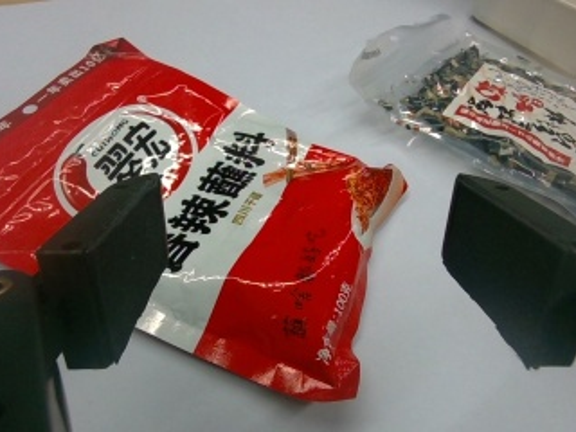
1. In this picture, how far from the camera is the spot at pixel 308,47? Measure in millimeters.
Approx. 333 mm
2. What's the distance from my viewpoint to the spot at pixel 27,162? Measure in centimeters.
Approx. 19.7 cm
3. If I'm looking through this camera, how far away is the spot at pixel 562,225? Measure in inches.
Approx. 3.1 in
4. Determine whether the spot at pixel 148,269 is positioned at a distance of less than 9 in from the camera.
Yes
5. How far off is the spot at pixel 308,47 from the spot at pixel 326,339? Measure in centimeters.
Approx. 26.2 cm
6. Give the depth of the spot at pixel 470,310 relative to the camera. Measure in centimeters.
Approx. 19.3 cm
